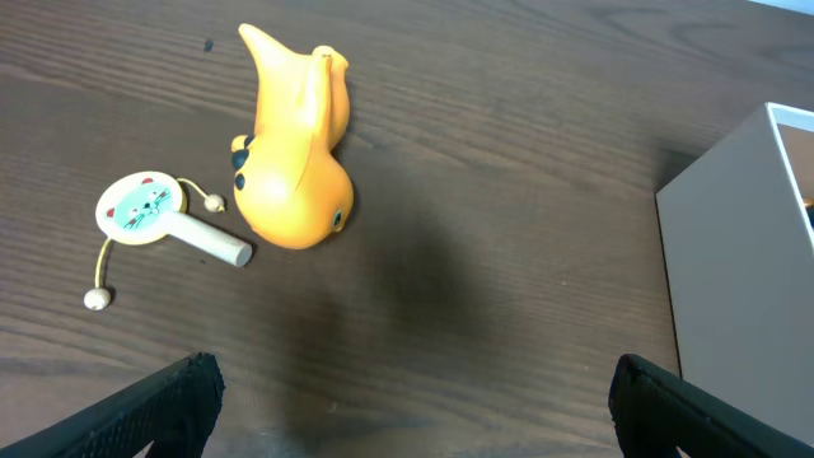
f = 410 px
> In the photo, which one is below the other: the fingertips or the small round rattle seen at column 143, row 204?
the fingertips
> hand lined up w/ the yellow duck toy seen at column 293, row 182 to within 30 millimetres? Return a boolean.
false
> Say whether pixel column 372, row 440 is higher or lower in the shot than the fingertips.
lower
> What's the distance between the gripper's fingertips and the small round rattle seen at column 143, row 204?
238 millimetres
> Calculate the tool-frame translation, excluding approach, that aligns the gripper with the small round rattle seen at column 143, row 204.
167 millimetres to the left, 27 millimetres down
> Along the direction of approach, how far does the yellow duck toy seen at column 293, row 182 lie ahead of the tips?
134 millimetres
